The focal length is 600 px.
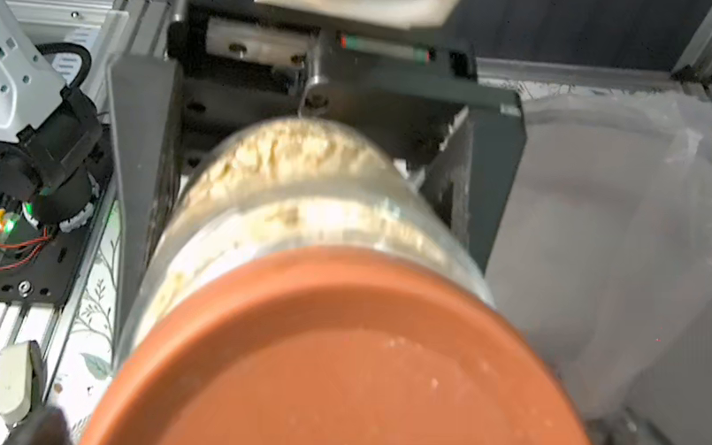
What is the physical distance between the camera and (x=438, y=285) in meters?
0.077

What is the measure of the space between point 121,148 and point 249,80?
45mm

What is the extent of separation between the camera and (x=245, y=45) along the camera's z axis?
0.596ft

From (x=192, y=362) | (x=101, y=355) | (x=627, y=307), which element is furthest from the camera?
(x=101, y=355)

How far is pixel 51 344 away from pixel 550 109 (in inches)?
18.23

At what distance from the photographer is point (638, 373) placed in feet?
1.373

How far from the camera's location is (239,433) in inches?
3.08

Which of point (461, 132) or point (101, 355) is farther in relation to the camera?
point (101, 355)

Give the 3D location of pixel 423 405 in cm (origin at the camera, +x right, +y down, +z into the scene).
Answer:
(0.8, 2.1, 8.0)

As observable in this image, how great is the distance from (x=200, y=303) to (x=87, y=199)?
54.5 centimetres

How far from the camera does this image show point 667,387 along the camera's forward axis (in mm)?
415

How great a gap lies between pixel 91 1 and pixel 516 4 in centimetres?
57.6

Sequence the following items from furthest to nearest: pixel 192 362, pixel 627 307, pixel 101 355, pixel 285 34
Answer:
pixel 101 355 > pixel 627 307 > pixel 285 34 > pixel 192 362

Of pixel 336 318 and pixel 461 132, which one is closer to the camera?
pixel 336 318

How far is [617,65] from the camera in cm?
83.0

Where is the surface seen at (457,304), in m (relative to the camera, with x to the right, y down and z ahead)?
(0.012, 0.009, 0.077)

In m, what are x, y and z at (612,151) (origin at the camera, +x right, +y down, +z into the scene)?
(0.148, -0.040, 0.346)

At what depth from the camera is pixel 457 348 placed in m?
0.079

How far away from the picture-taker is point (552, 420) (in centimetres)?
8.1

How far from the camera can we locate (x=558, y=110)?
33.6cm

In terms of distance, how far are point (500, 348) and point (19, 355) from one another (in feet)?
1.739

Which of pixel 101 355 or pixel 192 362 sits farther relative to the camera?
pixel 101 355

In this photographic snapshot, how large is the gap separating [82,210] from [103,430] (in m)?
0.546
